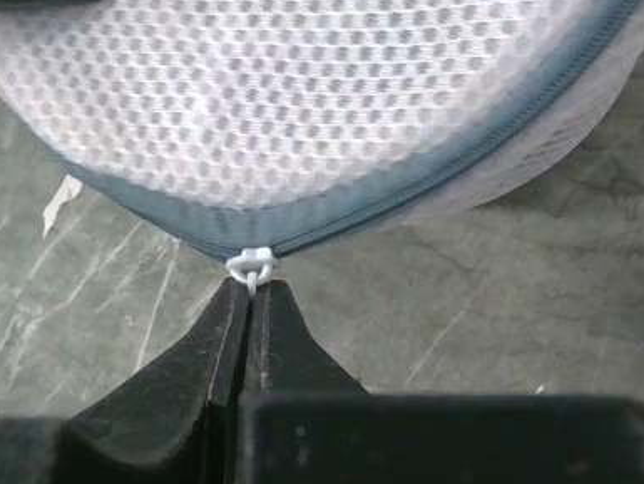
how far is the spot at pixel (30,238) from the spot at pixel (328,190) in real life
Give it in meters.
About 0.250 meters apart.
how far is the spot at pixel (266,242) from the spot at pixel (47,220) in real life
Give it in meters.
About 0.233 meters apart.
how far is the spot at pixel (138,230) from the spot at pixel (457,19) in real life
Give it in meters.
About 0.210 meters apart.
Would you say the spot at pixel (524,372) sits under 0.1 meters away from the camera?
no
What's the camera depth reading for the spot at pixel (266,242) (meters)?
Maybe 0.136 meters.
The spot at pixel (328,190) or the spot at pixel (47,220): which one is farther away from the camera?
The spot at pixel (47,220) lies farther out.
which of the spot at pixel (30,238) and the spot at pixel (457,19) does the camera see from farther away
The spot at pixel (30,238), it's more distant.
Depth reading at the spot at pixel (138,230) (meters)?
The depth is 0.307 meters.
